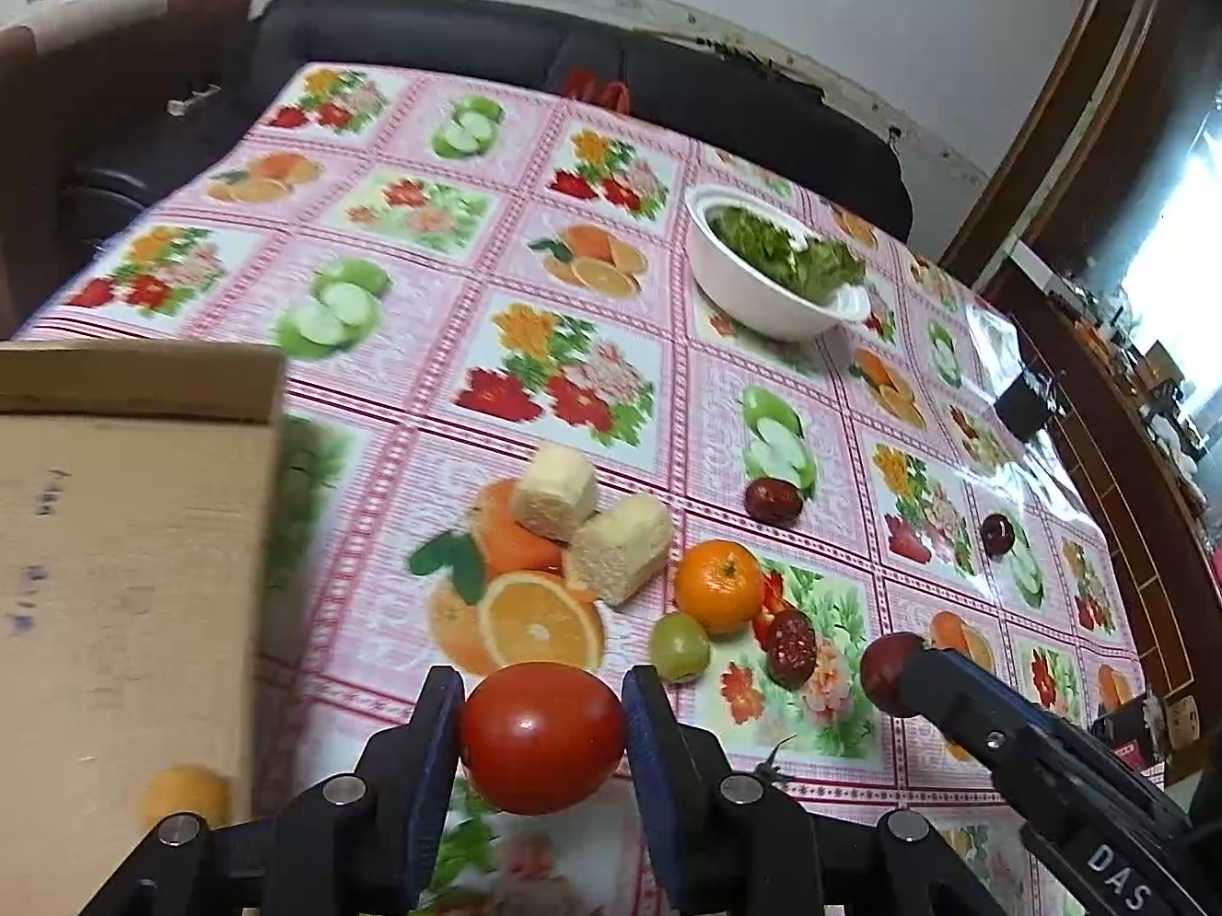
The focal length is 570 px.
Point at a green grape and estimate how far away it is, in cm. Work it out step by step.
Location: (680, 648)
Edges: (657, 619), (699, 677)
Apparent span = sqrt((699 - 657)**2 + (677 - 619)**2) = 72 px
Actual span ~ 2.6 cm
Depth = focal length * actual span / apparent span = 570 * 2.6 / 72 = 20.6 cm
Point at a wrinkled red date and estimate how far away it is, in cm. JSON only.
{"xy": [793, 646], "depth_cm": 20.6}
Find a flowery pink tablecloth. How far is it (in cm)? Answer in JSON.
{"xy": [423, 319], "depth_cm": 27.5}
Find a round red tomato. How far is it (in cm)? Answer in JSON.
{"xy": [542, 738], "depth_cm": 10.3}
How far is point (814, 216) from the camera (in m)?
0.440
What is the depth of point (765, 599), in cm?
23.7
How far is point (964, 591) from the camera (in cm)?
28.0
